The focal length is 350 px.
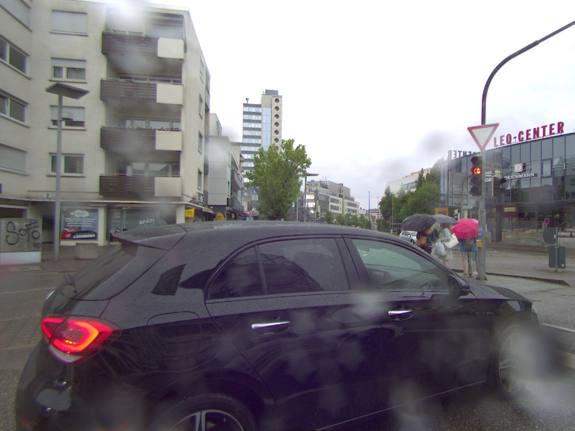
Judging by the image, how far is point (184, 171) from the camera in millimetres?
23128

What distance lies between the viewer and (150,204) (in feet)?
72.4

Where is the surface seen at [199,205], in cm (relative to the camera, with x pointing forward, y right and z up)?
(2847, -689, 77)

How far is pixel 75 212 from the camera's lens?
2211 cm

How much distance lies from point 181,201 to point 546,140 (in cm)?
1922

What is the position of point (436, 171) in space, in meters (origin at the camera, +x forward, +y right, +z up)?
(59.45, 25.70, 7.27)

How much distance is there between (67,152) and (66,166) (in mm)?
4611

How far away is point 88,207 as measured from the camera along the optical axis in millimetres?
22263

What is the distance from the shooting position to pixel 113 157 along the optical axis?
2381 centimetres

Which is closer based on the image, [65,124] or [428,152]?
[428,152]

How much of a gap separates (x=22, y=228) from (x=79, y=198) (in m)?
9.67

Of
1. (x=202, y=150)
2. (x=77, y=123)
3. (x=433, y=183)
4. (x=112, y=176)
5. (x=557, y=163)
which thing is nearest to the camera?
(x=112, y=176)

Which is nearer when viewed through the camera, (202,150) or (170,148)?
(170,148)

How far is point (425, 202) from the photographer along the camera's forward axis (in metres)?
66.1

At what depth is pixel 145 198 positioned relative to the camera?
72.6 ft

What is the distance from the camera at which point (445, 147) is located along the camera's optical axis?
10.0 m

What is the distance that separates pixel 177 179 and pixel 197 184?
5.68 meters

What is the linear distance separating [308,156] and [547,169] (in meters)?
28.3

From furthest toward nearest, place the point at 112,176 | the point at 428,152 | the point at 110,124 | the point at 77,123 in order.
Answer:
the point at 77,123, the point at 110,124, the point at 112,176, the point at 428,152

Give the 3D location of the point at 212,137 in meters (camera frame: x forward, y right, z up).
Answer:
(32.64, -6.75, 6.80)

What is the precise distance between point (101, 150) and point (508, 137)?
21690 millimetres

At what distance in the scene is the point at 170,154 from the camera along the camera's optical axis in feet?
79.0

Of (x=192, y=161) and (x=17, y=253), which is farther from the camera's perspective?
(x=192, y=161)
